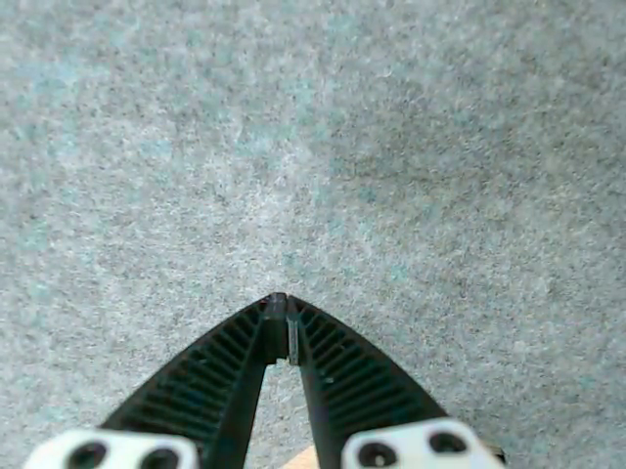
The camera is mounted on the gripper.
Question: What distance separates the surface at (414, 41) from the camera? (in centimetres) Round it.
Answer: 14 cm.

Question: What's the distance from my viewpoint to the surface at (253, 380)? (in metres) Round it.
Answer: 0.11 m.

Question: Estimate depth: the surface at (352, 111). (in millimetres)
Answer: 147 mm.

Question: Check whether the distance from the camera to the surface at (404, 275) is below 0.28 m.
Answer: Yes.

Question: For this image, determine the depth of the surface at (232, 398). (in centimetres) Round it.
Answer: 9 cm.

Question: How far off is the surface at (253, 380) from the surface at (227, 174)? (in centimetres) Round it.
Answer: 8 cm.

